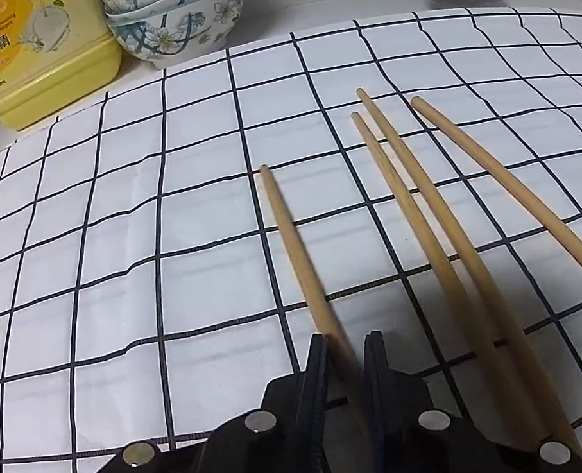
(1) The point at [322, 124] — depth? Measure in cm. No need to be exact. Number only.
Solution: 21
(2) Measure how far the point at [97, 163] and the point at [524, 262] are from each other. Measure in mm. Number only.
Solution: 237
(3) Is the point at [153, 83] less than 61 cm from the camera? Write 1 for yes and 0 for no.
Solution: 1
